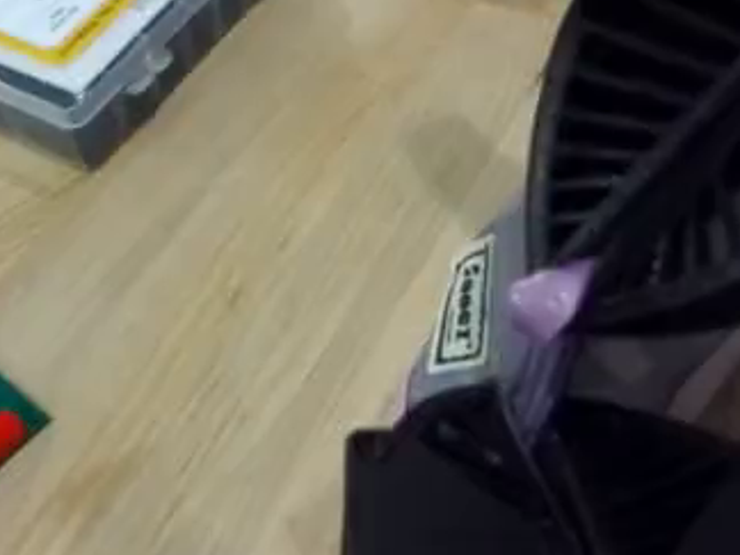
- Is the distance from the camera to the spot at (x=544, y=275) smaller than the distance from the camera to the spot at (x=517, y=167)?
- Yep.
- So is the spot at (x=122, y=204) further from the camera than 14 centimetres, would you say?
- Yep.
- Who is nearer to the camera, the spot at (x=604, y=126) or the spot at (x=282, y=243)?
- The spot at (x=604, y=126).
